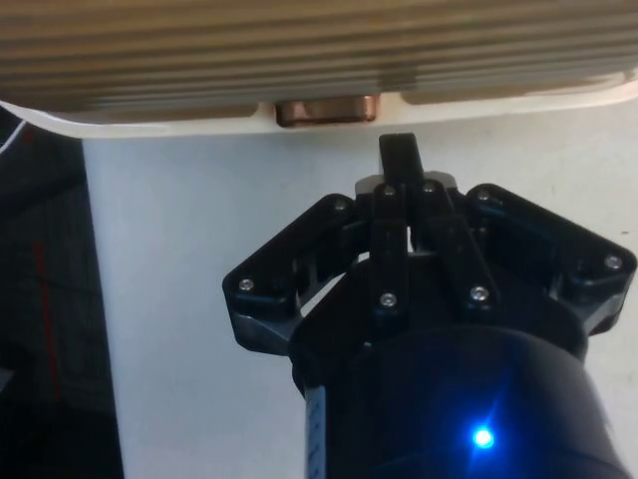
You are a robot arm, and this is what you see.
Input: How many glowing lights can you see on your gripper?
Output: There is one glowing light on my gripper.
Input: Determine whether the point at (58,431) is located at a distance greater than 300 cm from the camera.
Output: No.
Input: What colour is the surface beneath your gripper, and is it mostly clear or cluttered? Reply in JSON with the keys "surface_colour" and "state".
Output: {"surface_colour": "white", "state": "mostly clear"}
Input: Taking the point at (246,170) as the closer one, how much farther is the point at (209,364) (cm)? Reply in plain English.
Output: I'd say 6.5 cm.
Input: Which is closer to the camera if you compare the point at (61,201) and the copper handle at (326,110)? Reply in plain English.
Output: The copper handle at (326,110), it seems.
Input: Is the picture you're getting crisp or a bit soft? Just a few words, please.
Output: A bit soft and hazy
